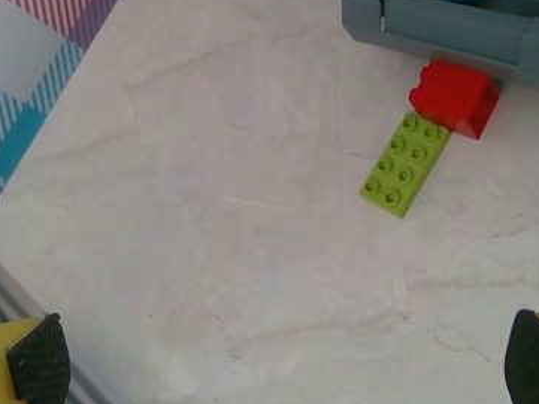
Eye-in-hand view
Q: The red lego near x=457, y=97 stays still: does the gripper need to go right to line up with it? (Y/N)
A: Y
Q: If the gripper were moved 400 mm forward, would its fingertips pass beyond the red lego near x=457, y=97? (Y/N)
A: Y
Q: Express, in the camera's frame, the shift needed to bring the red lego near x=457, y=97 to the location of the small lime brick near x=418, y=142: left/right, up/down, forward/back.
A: left: 17 mm; down: 27 mm; forward: 24 mm
